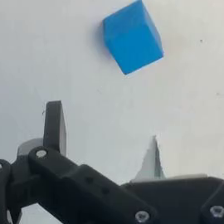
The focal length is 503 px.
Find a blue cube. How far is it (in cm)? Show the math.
Pixel: (132, 37)
Opposite edges: (117, 11), (145, 65)
Apparent size = √((145 − 117)² + (65 − 11)²) = 61 px
True size ≈ 6.8 cm
Distance from the camera = focal length × true size ÷ apparent size = 503 × 6.8 ÷ 61 = 56.1 cm
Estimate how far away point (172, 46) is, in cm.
59.7
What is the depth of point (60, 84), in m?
0.64
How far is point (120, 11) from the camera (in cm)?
55.8
